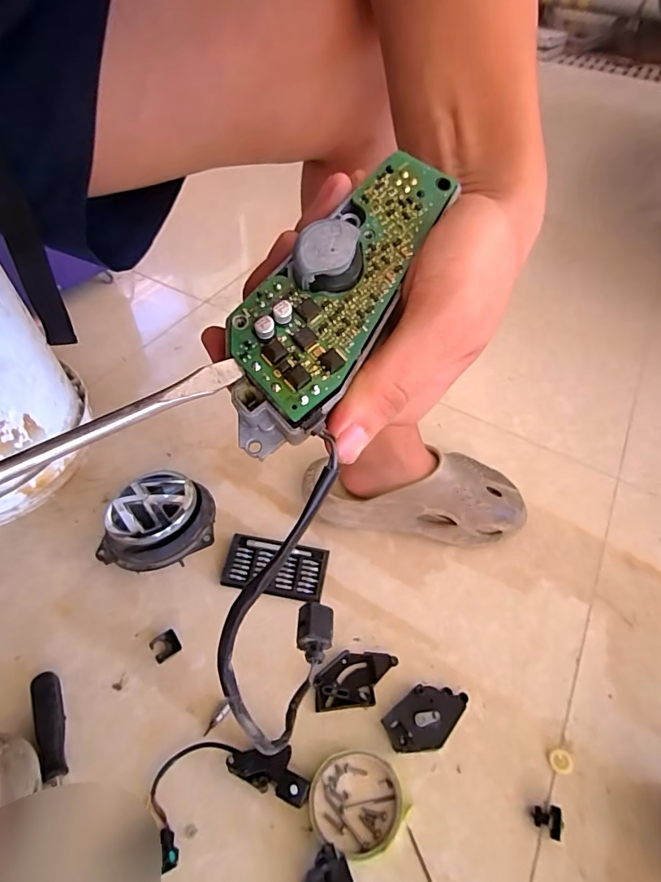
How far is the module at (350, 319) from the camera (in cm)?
15.5
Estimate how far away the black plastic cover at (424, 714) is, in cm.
47.3
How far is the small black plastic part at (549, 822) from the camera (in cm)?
42.4
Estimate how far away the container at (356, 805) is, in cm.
42.5
